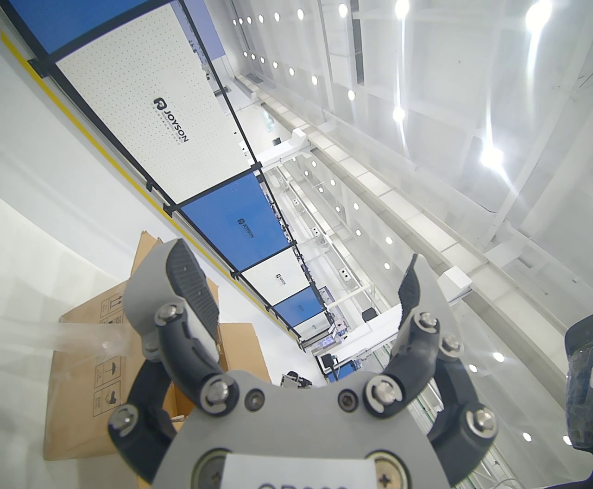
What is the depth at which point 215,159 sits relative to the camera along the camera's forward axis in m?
2.366

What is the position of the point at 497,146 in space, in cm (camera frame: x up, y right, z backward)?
(170.9, 342.0, -362.1)

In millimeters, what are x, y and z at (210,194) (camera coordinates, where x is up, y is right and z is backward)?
(608, -1089, -2637)

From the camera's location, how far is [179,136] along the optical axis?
6.782 ft

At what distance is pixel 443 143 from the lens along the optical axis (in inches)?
173.86

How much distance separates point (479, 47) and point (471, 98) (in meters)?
0.763

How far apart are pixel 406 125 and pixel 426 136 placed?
1.801ft

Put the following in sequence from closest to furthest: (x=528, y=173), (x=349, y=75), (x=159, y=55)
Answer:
(x=159, y=55)
(x=528, y=173)
(x=349, y=75)

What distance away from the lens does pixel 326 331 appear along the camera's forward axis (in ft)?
21.085

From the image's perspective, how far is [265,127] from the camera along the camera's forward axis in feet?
25.374

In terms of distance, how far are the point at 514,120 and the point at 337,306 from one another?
5.792m

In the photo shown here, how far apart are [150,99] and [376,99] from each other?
5.012m

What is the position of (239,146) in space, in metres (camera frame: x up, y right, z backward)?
(1.077, -0.674, -2.385)

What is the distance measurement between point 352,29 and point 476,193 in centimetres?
432.0

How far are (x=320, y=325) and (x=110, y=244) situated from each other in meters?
5.539

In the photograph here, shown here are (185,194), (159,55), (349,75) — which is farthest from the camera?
(349,75)

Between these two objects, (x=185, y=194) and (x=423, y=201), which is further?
(x=423, y=201)

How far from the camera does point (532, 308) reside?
154.26 inches

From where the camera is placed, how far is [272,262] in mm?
3834

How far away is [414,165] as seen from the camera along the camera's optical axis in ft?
17.161

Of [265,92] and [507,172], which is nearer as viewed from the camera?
[507,172]

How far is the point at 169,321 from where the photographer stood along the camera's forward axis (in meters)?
0.076

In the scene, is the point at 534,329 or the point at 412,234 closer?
the point at 534,329
